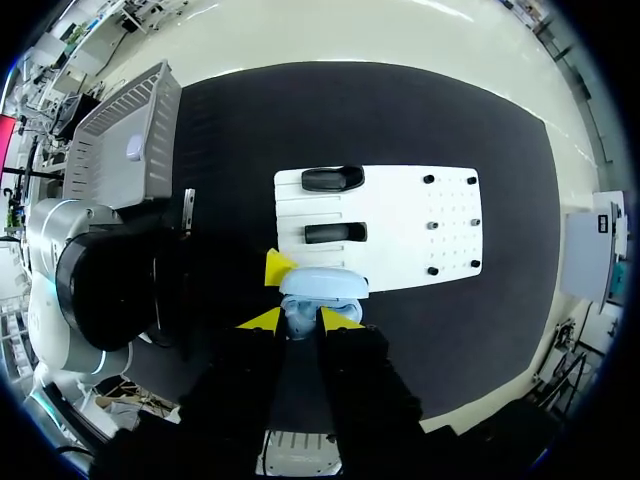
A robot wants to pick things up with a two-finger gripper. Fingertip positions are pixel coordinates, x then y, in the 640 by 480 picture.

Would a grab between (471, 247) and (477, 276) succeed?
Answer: Yes

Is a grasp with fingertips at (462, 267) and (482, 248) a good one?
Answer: No

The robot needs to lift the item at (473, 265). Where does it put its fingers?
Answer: [[472, 252], [476, 272]]

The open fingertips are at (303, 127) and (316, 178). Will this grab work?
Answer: No

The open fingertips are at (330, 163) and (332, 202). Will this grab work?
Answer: Yes

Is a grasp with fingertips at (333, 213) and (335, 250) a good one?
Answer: Yes

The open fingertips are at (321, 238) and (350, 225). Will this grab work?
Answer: No

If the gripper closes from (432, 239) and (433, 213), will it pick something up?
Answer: Yes

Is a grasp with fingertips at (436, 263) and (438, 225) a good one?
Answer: No

